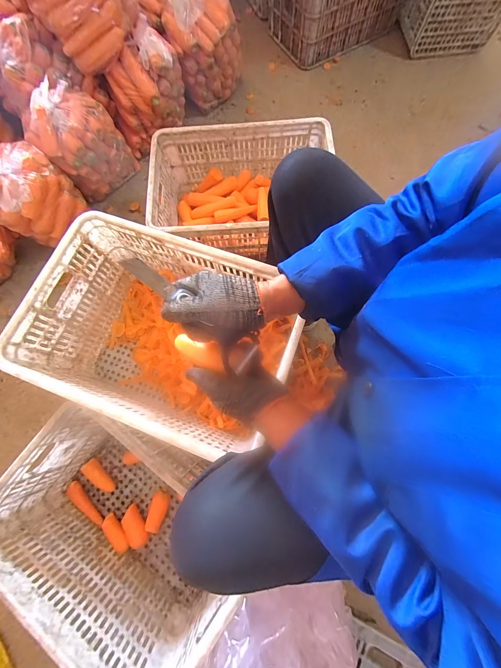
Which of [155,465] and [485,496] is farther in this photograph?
[155,465]

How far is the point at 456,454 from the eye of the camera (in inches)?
6.77

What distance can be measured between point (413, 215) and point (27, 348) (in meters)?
0.81

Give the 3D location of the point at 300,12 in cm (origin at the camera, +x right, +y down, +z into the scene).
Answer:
(20.7, -133.3, 106.7)

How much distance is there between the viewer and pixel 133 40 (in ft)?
2.84

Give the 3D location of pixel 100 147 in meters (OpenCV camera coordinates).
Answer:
(-0.505, -0.629, 0.869)

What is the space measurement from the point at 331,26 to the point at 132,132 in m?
0.95

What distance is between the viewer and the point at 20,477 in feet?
1.89

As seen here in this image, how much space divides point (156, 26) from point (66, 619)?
1772mm

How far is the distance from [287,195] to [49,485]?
0.91m

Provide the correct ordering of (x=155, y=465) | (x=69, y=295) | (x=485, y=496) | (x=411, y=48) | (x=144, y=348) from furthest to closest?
(x=411, y=48) > (x=144, y=348) > (x=69, y=295) > (x=155, y=465) > (x=485, y=496)

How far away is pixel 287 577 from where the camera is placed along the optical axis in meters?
0.33

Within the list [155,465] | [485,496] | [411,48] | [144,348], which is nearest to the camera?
[485,496]

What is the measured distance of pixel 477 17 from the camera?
3.428ft

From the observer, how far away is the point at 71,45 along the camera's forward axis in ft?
2.75

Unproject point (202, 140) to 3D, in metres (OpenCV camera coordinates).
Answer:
(-0.149, -0.601, 0.799)

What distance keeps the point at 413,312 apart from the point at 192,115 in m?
1.40

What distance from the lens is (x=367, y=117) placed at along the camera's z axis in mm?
1075

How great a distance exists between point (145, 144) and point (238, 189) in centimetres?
52.3

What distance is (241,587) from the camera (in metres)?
0.32

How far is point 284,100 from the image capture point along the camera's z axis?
1.15 metres

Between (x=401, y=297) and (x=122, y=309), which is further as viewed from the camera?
(x=122, y=309)

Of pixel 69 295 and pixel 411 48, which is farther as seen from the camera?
pixel 411 48
